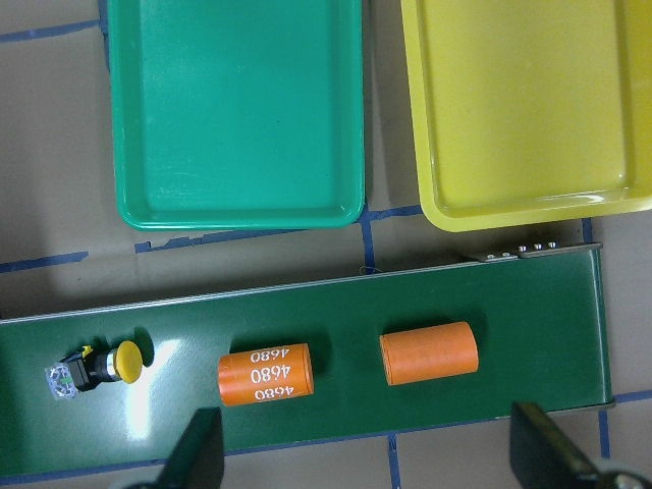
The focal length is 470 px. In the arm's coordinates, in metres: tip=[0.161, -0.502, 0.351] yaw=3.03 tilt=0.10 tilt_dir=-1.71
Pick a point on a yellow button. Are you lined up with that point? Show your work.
Yellow button: at (127, 356)
Spot straight below the gripper: (341, 302)
Gap right in the picture ≈ -0.200 m
Gap up in the picture ≈ -0.046 m
Picture right, in the arm's axes = (cos(yaw), sin(yaw)) = (cos(3.03), sin(3.03)) = (-0.994, 0.111)
Picture up, in the arm's axes = (-sin(yaw), cos(yaw)) = (-0.111, -0.994)
Move = gap right · picture right + gap up · picture up = -0.200 · (-0.994, 0.111) + (-0.046) · (-0.111, -0.994) = (0.204, 0.024) m
New position = tip + move = (0.161, -0.502) + (0.204, 0.024) = (0.365, -0.478) m
Distance to move = √(0.204² + 0.024²) = 0.205 m
Lined up (within 0.02 m)? 0.205 ≥ 0.02, so no
